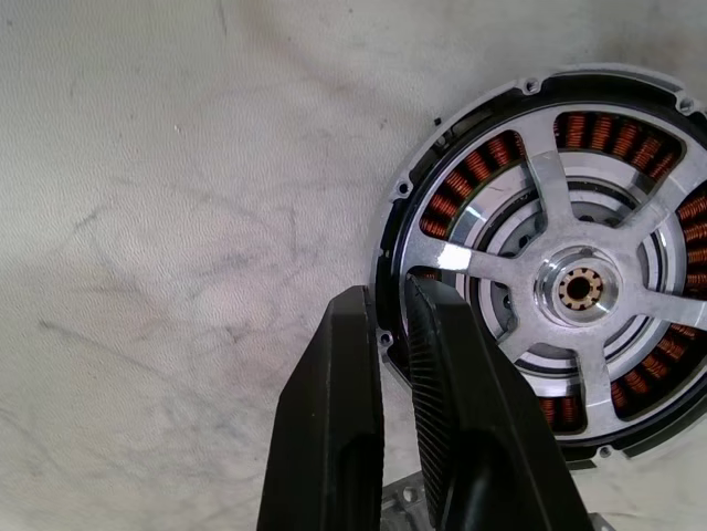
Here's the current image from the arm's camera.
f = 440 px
| the spoked rotor near (x=574, y=291) range from camera | 10.8 cm |
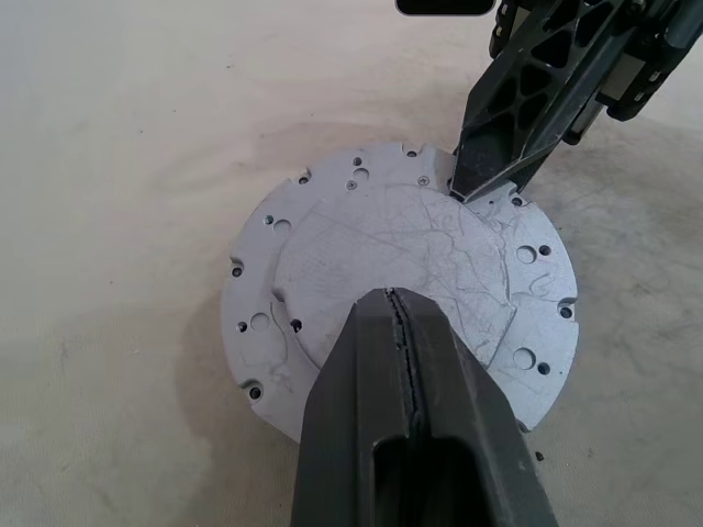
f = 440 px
| the lid near (x=395, y=253) range from camera | 11.6 cm |
